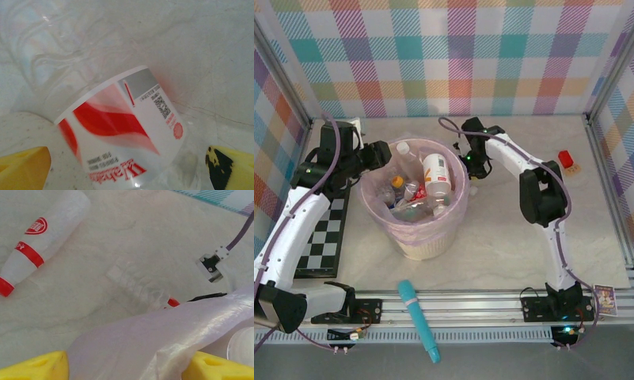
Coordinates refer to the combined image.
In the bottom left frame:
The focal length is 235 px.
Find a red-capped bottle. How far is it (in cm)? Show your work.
Location: (37, 243)
Opposite edges: (26, 230), (53, 255)
Apparent size = sqrt((53 - 26)^2 + (255 - 230)^2) = 37 px
Real size: about 5.2 cm
Depth = focal length * real size / apparent size = 235 * 5.2 / 37 = 33.0 cm
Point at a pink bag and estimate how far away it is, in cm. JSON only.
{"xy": [132, 363], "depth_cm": 7.7}
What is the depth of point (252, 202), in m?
0.67
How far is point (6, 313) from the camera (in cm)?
33.5
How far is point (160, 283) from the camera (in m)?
0.47
